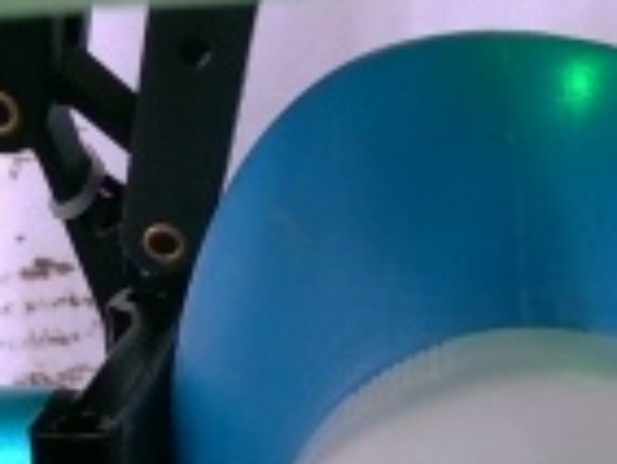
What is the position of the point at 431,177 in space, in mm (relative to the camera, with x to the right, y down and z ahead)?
(10, -4, 76)

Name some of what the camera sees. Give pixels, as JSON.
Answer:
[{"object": "blue shoulder", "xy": [492, 234]}]

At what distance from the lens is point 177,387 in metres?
0.088

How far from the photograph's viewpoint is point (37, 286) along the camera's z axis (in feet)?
0.984

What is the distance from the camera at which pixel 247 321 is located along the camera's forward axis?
7.9 centimetres

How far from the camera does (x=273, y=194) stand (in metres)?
0.081

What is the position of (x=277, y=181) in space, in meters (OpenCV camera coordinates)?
(-0.002, -0.004, 0.082)

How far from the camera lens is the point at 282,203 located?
3.18 inches

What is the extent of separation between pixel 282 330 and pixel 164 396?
18mm

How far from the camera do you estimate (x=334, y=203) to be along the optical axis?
78mm

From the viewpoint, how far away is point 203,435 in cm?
8.3

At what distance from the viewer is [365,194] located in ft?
0.253
